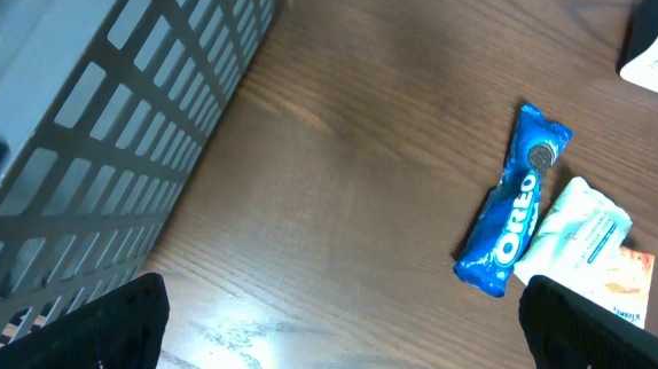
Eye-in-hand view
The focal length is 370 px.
### Is the target, the blue packet near (503, 230), left or right of where the fingers are?
right

### Quick check: fingertips to the blue packet near (503, 230), along the approach axis, how far?
21 centimeters

